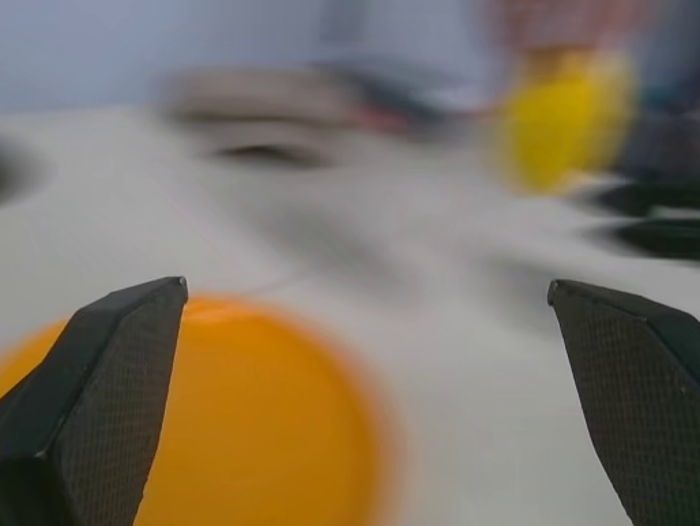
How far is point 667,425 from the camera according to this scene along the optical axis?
0.071m

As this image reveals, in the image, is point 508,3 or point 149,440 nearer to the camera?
point 149,440

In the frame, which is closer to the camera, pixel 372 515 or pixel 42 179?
pixel 372 515

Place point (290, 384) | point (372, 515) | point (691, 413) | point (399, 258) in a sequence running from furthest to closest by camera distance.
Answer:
point (399, 258) → point (290, 384) → point (372, 515) → point (691, 413)

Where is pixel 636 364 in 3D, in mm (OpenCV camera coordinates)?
(40, 14, 78)

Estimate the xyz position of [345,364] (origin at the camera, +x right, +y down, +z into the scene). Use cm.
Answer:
(-0.3, 5.6, 29.9)

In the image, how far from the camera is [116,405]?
6.8 centimetres

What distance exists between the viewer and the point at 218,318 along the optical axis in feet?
1.054

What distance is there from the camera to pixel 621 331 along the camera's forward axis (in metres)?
0.081

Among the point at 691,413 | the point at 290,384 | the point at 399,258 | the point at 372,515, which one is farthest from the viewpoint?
the point at 399,258

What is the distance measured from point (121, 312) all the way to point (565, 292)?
0.073 metres

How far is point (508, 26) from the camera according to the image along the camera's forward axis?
336 millimetres

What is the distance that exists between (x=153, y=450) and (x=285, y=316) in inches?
10.61

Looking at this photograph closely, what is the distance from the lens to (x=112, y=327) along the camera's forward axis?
7.0cm

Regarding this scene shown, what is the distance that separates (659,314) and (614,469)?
25mm

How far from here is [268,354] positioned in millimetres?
310

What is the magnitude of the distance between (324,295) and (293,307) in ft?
0.092

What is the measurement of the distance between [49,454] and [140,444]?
25 millimetres

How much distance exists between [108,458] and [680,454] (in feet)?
0.233

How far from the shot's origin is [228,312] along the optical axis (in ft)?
1.061

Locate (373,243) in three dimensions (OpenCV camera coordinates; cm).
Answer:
(2.0, -1.7, 46.1)

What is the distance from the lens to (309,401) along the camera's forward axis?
0.937 ft

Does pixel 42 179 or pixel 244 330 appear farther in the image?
pixel 42 179
